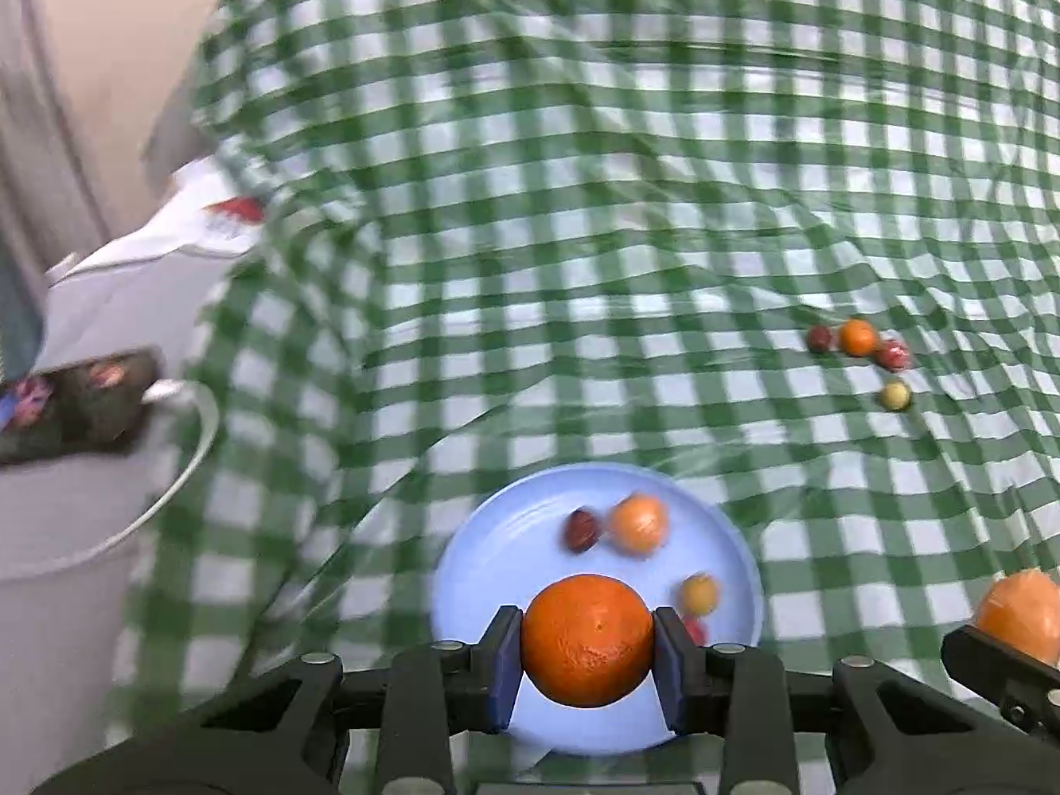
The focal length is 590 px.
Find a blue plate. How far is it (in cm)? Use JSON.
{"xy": [508, 551], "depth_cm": 39.0}
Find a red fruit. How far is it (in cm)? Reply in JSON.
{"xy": [893, 356], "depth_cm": 49.9}
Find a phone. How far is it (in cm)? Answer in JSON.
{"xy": [83, 407], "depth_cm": 25.2}
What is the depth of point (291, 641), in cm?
33.8
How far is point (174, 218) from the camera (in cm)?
38.4
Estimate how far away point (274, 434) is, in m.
0.362
